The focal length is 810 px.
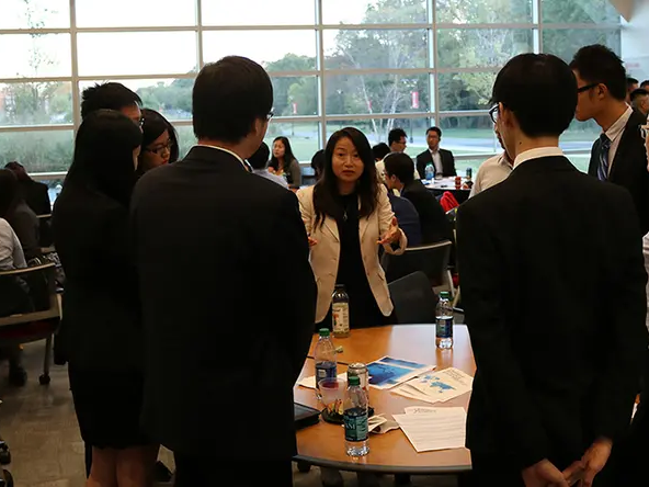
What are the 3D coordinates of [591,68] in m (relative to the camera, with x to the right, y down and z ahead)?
(1.05, -0.69, 3.20)

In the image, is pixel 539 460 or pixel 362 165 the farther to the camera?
pixel 362 165

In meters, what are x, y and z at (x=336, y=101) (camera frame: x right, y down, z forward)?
(0.18, -2.16, 12.37)

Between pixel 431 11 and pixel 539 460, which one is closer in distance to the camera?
pixel 539 460

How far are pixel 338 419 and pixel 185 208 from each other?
87 cm

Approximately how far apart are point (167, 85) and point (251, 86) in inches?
411

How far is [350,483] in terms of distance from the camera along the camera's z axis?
144 inches

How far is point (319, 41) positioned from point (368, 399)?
1030 centimetres

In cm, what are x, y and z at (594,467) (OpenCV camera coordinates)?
(55, 46, 165)

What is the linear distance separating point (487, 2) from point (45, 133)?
6.97 metres

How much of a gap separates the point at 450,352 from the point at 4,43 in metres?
10.3

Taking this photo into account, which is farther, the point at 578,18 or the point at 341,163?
the point at 578,18

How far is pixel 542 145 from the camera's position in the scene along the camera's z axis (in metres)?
1.63

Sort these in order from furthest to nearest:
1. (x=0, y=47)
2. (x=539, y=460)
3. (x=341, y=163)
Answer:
(x=0, y=47) → (x=341, y=163) → (x=539, y=460)

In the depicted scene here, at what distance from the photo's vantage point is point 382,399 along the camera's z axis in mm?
2470

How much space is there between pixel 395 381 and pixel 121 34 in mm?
10111

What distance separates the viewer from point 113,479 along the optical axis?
255 cm

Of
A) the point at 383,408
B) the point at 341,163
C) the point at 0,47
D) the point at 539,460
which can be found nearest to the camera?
the point at 539,460

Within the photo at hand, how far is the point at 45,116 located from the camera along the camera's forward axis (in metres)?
11.6

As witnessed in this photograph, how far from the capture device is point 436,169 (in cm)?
1106

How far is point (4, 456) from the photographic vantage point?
396 centimetres

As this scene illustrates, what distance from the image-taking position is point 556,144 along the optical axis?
1.64 metres

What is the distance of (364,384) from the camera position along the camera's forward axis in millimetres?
2345
